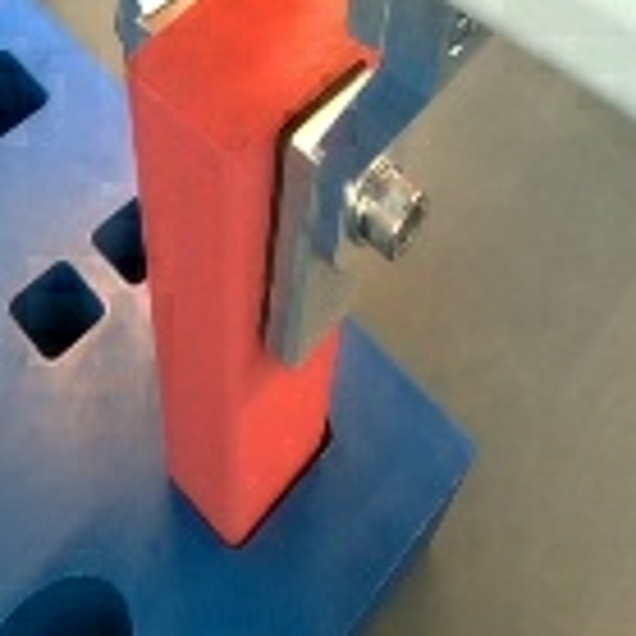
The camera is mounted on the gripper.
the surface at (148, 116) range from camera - 0.129 m
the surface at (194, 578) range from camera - 0.180 m
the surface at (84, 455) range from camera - 0.191 m
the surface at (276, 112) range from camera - 0.122 m
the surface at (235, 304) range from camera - 0.139 m
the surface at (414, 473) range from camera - 0.207 m
